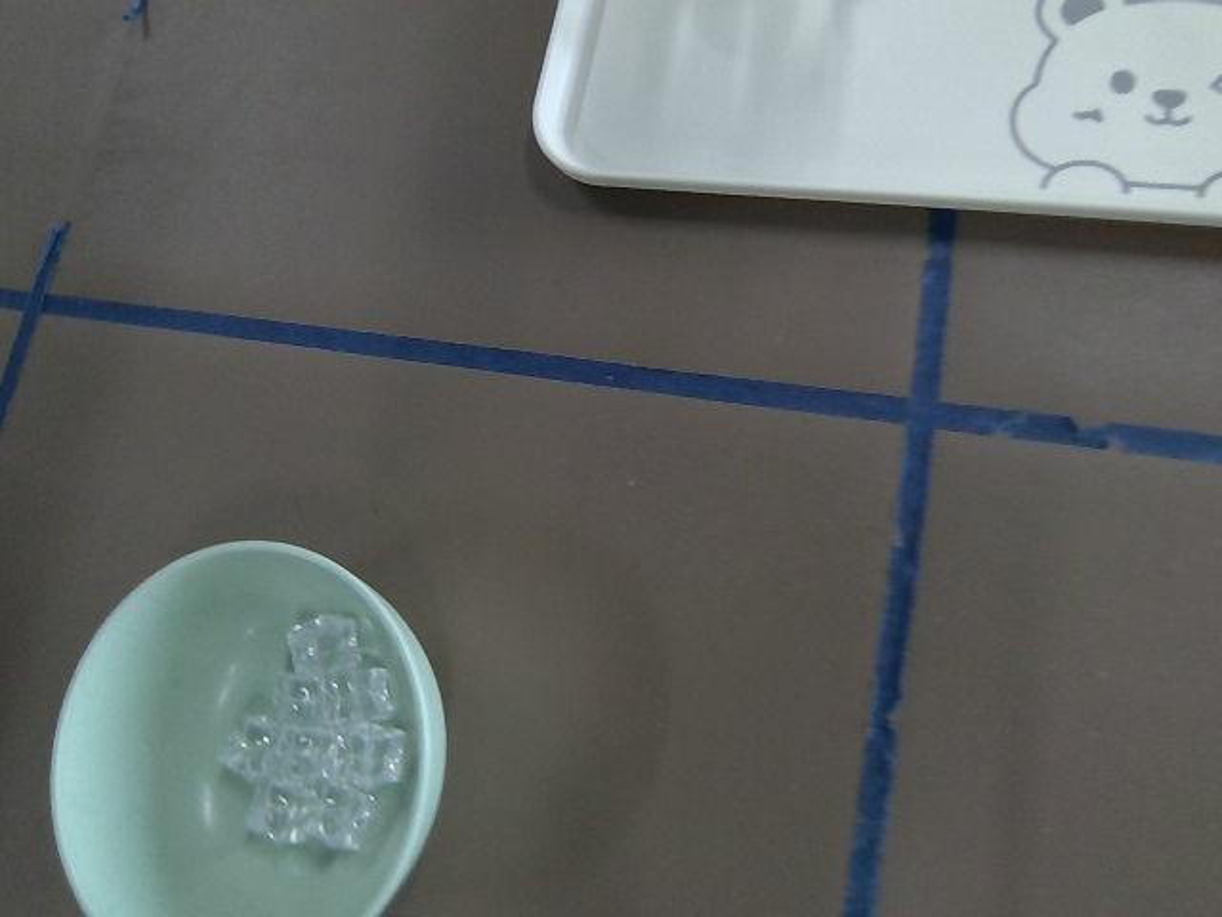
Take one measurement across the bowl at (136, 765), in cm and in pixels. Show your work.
Real span ≈ 13.2 cm
Edge pixels: (56, 728), (445, 728)
Apparent span = 445 - 56 = 389 px
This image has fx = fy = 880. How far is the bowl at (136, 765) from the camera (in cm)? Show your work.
Depth = focal length · real span / apparent span = 880 · 13.2 / 389 = 29.9 cm
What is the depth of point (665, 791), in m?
0.299
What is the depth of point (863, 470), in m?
0.308
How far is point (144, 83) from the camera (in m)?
0.434
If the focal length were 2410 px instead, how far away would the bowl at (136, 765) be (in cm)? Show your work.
Depth = focal length · real span / apparent span = 2410 · 13.2 / 389 = 81.8 cm
